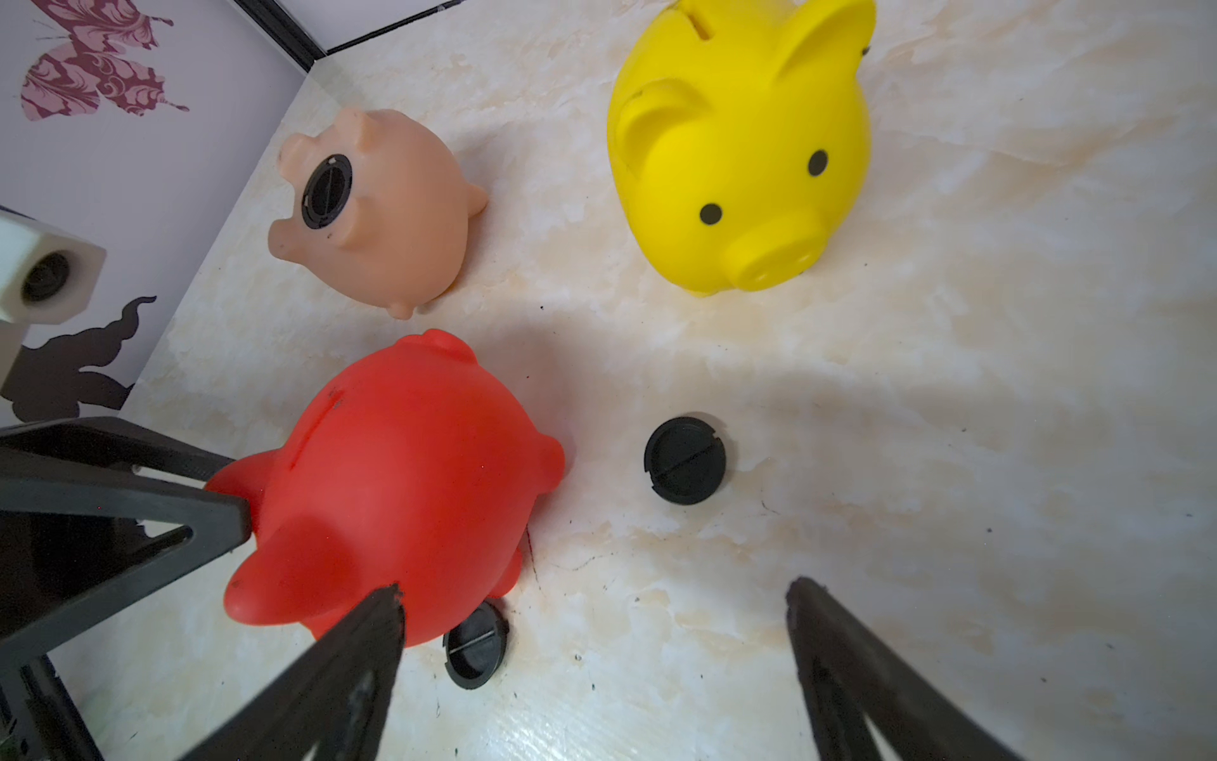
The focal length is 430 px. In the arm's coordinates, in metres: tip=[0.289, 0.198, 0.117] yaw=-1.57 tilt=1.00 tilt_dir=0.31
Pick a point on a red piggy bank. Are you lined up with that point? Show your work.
Red piggy bank: pixel (412, 468)
Spot straight below the gripper: (700, 605)
Gap right in the image ≈ -0.075 m
Gap up in the image ≈ 0.039 m
Image right, in the arm's axes = (cos(yaw), sin(yaw)) = (cos(-1.57), sin(-1.57)) = (0.001, -1.000)
Image up, in the arm's axes = (-sin(yaw), cos(yaw)) = (1.000, 0.001)
Move = gap right × image right + gap up × image up = -0.075 × (0.001, -1.000) + 0.039 × (1.000, 0.001) = (0.039, 0.075) m
Target = tip + move = (0.289, 0.198) + (0.039, 0.075) = (0.328, 0.273) m
Length of the move = √(0.039² + 0.075²) = 0.085 m
Lined up (within 0.02 m)? 0.085 ≥ 0.02, so no
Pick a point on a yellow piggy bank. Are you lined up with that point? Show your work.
Yellow piggy bank: pixel (737, 109)
Spot straight below the gripper: (700, 605)
Gap right in the image ≈ 0.049 m
Gap up in the image ≈ 0.137 m
Image right, in the arm's axes = (cos(yaw), sin(yaw)) = (cos(-1.57), sin(-1.57)) = (0.001, -1.000)
Image up, in the arm's axes = (-sin(yaw), cos(yaw)) = (1.000, 0.001)
Move = gap right × image right + gap up × image up = 0.049 × (0.001, -1.000) + 0.137 × (1.000, 0.001) = (0.137, -0.049) m
Target = tip + move = (0.289, 0.198) + (0.137, -0.049) = (0.426, 0.149) m
Length of the move = √(0.137² + (-0.049)²) = 0.145 m
Lined up (within 0.02 m)? 0.145 ≥ 0.02, so no
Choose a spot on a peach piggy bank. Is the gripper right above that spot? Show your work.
Peach piggy bank: pixel (374, 228)
Spot straight below the gripper: (700, 605)
Gap right in the image ≈ -0.142 m
Gap up in the image ≈ 0.171 m
Image right, in the arm's axes = (cos(yaw), sin(yaw)) = (cos(-1.57), sin(-1.57)) = (0.001, -1.000)
Image up, in the arm's axes = (-sin(yaw), cos(yaw)) = (1.000, 0.001)
Move = gap right × image right + gap up × image up = -0.142 × (0.001, -1.000) + 0.171 × (1.000, 0.001) = (0.171, 0.142) m
Target = tip + move = (0.289, 0.198) + (0.171, 0.142) = (0.460, 0.340) m
Length of the move = √(0.171² + 0.142²) = 0.222 m
Lined up (within 0.02 m)? 0.222 ≥ 0.02, so no
